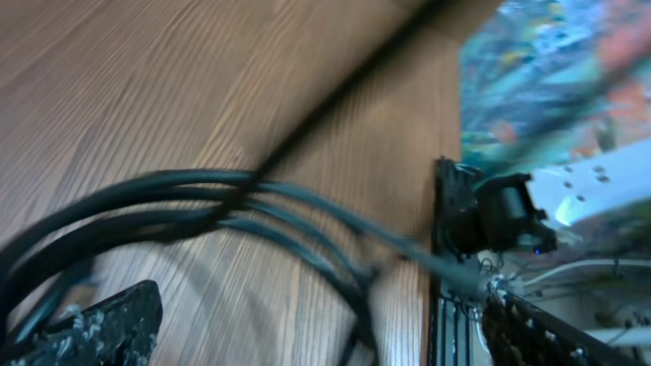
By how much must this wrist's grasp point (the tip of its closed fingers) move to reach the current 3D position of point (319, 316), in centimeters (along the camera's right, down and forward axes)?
(-0.7, 12.8, 30.5)

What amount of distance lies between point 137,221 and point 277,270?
167mm

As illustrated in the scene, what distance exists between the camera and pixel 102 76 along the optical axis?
419 millimetres

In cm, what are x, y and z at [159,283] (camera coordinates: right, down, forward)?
(-17.7, 10.5, 34.7)

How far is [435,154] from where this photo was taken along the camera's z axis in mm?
614

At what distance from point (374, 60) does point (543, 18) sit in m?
0.475

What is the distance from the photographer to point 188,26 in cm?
51.0

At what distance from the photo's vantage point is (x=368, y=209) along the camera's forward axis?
497mm

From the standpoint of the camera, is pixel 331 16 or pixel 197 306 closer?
pixel 197 306

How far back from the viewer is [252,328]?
36.5 cm

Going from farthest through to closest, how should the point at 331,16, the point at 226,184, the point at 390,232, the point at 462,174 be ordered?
1. the point at 331,16
2. the point at 462,174
3. the point at 390,232
4. the point at 226,184

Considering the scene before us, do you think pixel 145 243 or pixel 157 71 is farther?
pixel 157 71

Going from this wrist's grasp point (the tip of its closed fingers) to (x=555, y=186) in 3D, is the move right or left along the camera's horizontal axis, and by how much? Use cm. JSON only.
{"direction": "right", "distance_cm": 24.8}

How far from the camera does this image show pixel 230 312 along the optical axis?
363 millimetres

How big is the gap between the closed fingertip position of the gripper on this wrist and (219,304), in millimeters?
308

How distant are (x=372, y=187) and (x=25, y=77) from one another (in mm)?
463

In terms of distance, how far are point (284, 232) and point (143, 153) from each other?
197mm

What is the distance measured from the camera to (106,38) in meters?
0.445

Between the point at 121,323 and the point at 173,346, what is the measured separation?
30.3cm

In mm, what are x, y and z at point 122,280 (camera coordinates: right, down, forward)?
(-209, 99, 335)

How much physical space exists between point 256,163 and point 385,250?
0.221 meters

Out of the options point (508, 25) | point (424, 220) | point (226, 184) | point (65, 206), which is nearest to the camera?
point (65, 206)

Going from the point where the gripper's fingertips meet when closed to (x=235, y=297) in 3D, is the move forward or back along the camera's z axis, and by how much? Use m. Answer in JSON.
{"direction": "forward", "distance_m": 0.276}

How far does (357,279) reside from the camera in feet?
1.450

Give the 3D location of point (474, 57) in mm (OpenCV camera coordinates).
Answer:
(408, -348, 906)

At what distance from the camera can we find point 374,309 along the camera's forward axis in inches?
17.00

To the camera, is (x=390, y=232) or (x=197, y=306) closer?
(x=197, y=306)
